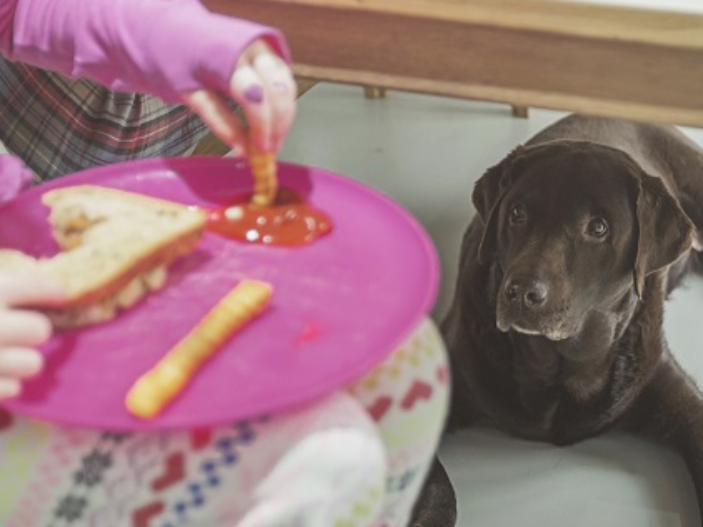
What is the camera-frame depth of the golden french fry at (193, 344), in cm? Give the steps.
Edge pixels: (131, 414), (264, 282)
Physical size across the view ≈ 12.6 cm
Apparent size = √((264 - 131)² + (414 - 282)²) = 187 px
Focal length ≈ 1160 px
Depth = focal length · physical size / apparent size = 1160 · 12.6 / 187 = 78.2 cm
